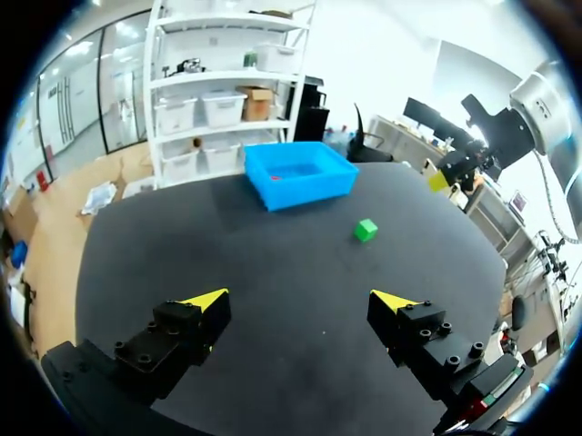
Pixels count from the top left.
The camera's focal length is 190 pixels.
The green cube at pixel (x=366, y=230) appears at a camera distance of thirty-five centimetres.
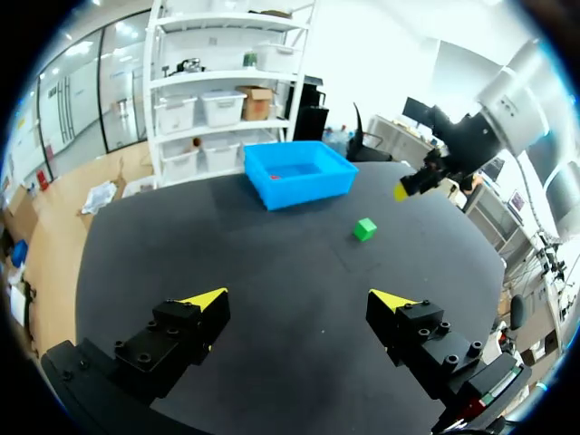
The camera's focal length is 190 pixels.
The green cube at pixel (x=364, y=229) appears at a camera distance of thirty-five centimetres.
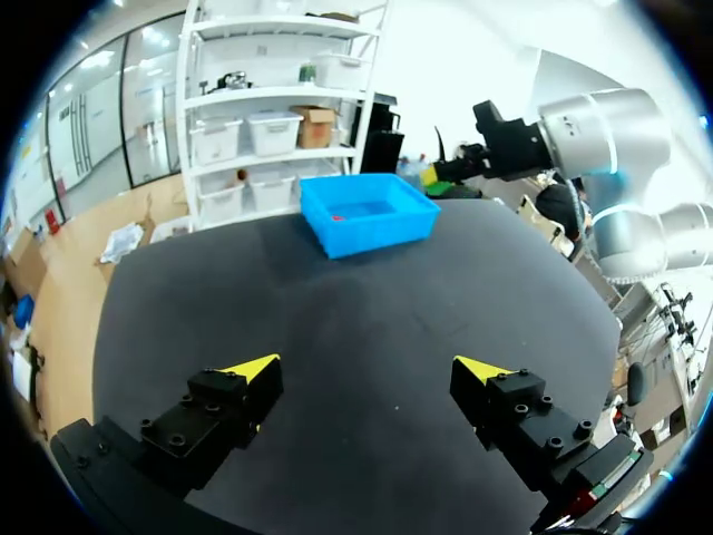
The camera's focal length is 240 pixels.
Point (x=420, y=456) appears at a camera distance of nineteen centimetres.
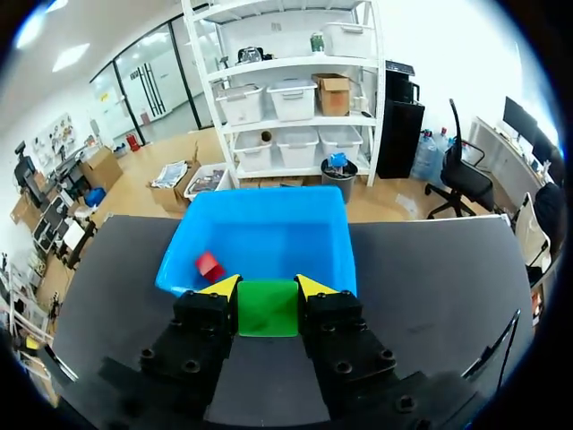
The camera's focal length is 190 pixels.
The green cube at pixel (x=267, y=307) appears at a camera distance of nine centimetres.
